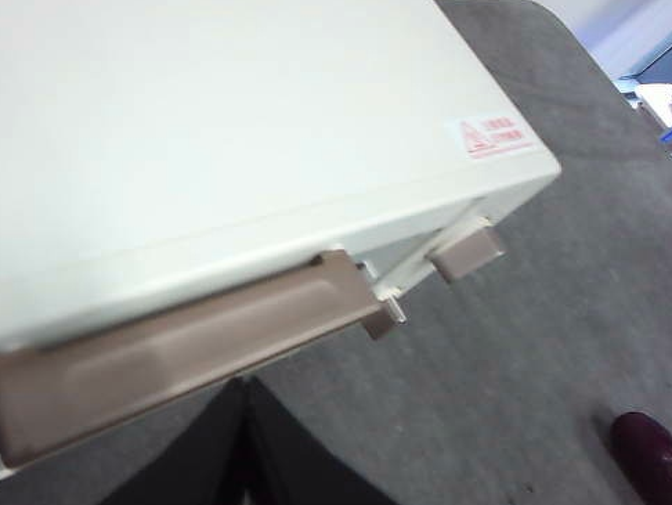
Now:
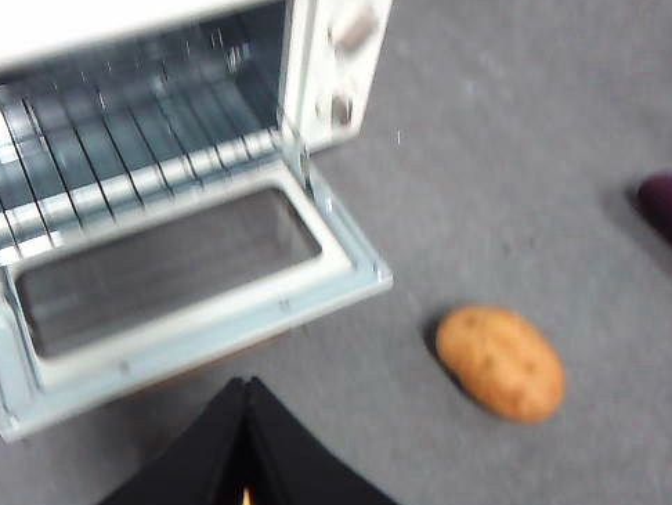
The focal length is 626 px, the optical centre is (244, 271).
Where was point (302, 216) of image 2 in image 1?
hidden
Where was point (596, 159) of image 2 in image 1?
[566, 376]
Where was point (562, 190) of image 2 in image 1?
[545, 415]
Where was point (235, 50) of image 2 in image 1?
hidden
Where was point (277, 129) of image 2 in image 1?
hidden
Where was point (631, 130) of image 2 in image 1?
[587, 342]
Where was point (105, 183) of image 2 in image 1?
hidden
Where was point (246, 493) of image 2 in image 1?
on the gripper
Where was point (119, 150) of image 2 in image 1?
hidden
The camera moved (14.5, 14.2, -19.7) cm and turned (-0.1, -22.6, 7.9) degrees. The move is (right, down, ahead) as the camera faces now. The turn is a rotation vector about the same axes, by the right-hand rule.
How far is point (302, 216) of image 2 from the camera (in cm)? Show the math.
Match in image 1: hidden, so can't triangulate
Estimated depth ≈ 50.1 cm
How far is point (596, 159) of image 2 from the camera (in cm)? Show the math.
Match in image 1: (566, 376)
Lens distortion: small
Without the rotation = (566, 376) rotated by (0.1, 22.6, -7.9) degrees = (1003, 331)
Disparity in x = 1003 - 596 = 407 px
Pixels from centre = 1003 - 244 = 759 px
Depth = (focal length × move right - pixels from centre × move ahead) / disparity = (626 × 14.5 - 759 × (-19.7)) / 407 = (9077 - (-14952.3)) / 407 = 24029.3 / 407 = 59.0 cm
